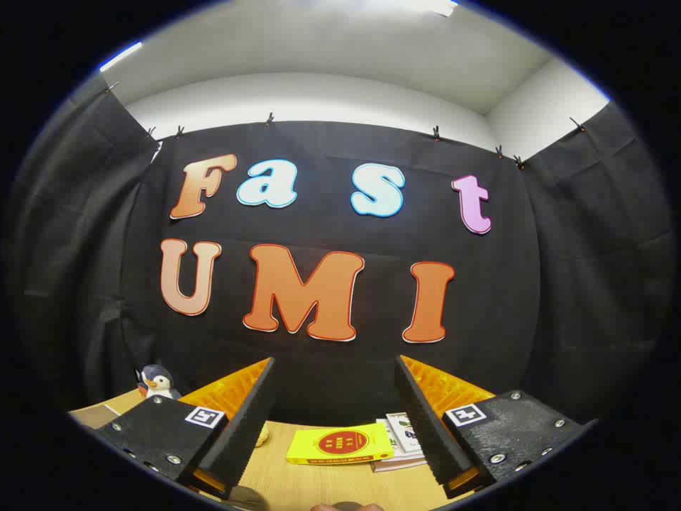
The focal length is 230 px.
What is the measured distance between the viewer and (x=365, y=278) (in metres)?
0.713

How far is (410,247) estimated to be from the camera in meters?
0.735

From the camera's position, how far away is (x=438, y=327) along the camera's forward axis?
26.58 inches

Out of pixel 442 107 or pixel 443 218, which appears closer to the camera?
pixel 443 218

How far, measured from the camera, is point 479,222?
757 millimetres

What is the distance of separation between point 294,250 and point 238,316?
31.8cm

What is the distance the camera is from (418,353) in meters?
0.657

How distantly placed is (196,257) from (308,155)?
2.054 feet

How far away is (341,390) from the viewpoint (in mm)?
630

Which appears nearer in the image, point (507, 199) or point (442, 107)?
point (507, 199)

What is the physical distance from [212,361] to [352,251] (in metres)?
0.677

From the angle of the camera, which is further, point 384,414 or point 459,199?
point 459,199

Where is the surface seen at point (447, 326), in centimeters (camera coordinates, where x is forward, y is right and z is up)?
(67.6, 35.2, -26.2)

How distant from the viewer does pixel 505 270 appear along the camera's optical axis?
719 millimetres

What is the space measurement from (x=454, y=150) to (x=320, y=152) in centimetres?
58.5

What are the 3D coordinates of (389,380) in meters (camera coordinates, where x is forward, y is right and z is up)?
(0.635, 0.160, -0.459)

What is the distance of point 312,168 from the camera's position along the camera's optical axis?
0.824 meters
